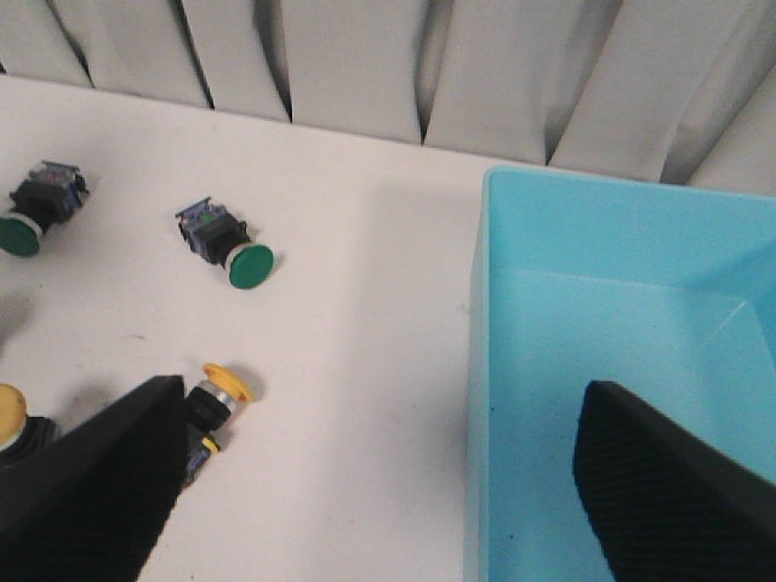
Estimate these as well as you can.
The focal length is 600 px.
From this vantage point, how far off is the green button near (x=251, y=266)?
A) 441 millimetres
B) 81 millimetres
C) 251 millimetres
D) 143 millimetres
A) 441 millimetres

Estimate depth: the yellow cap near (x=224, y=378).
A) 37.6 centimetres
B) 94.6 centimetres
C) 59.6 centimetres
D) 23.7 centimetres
A) 37.6 centimetres

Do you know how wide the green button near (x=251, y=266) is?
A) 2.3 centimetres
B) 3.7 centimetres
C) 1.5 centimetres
B) 3.7 centimetres

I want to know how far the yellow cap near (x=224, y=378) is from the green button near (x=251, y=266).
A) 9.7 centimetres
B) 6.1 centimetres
A) 9.7 centimetres

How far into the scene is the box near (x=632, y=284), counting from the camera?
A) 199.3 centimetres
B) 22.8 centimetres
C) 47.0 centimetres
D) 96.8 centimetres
C) 47.0 centimetres

